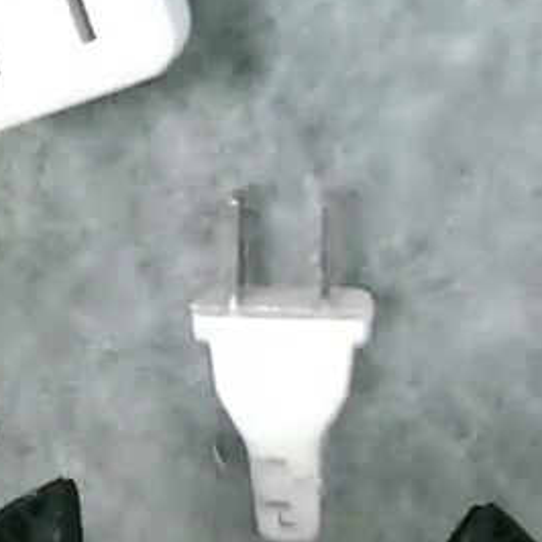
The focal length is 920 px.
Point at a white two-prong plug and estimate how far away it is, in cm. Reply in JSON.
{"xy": [282, 343], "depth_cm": 12.6}
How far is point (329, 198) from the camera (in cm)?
12.3
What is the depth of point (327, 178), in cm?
12.2
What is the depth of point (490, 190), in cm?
12.0
